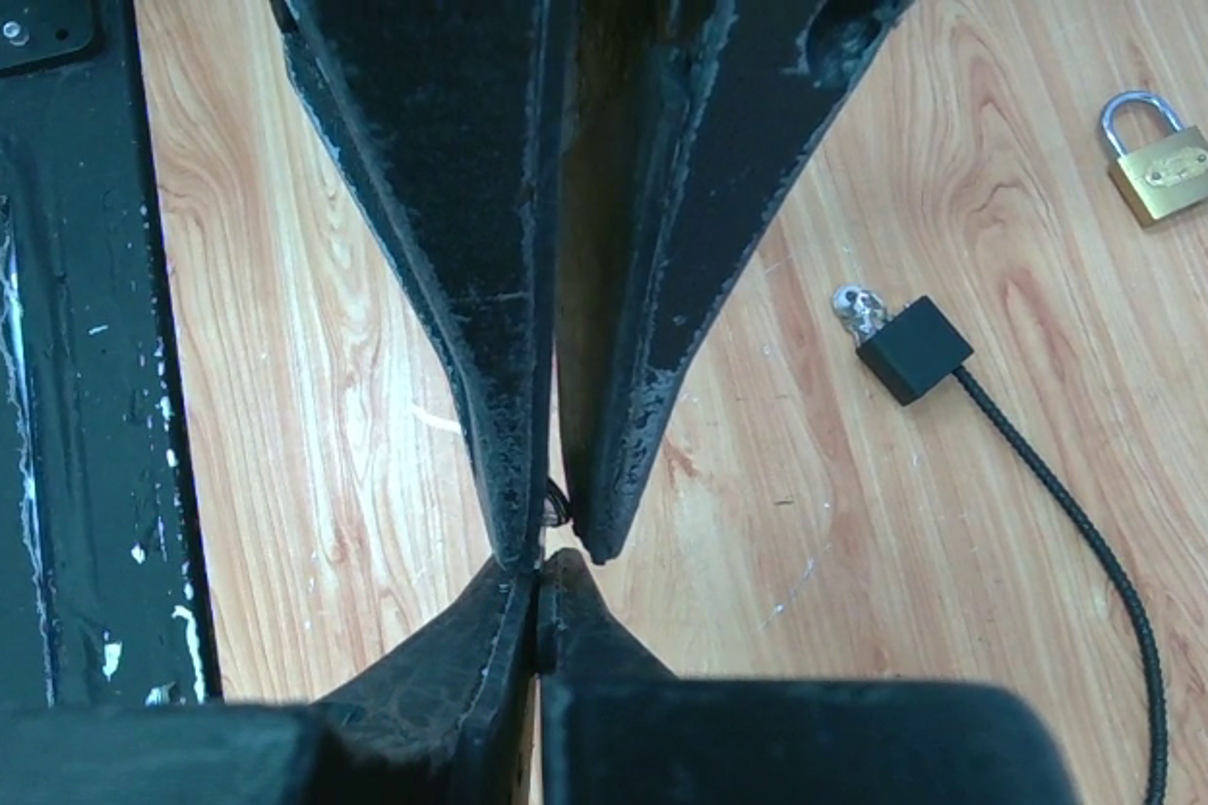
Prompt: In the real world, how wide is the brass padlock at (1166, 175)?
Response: 0.040 m.

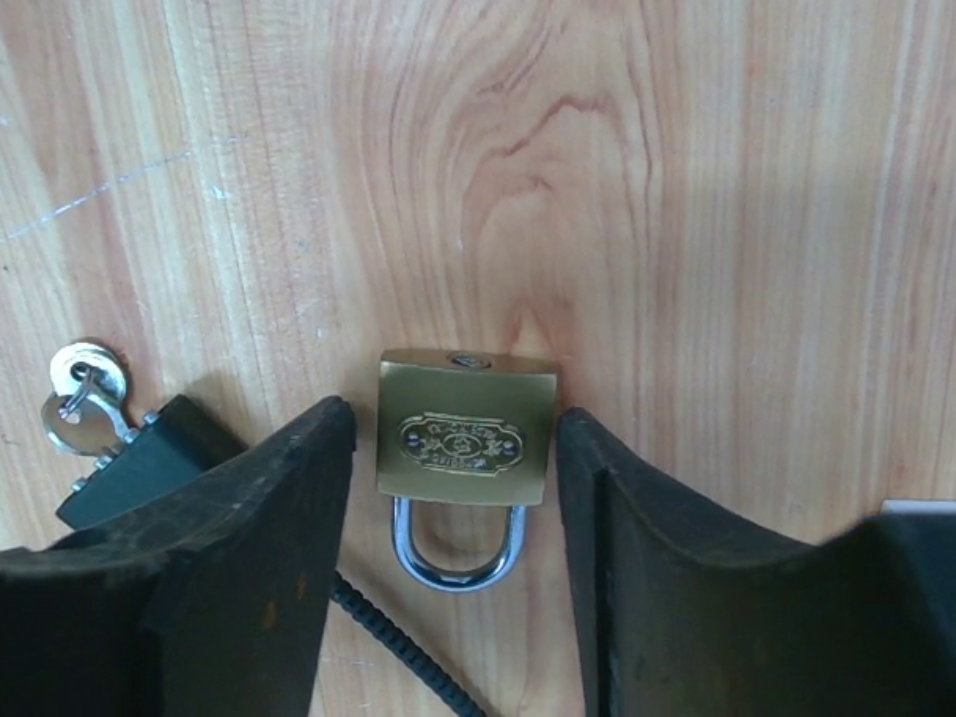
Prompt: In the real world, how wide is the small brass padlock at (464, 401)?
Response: 0.036 m.

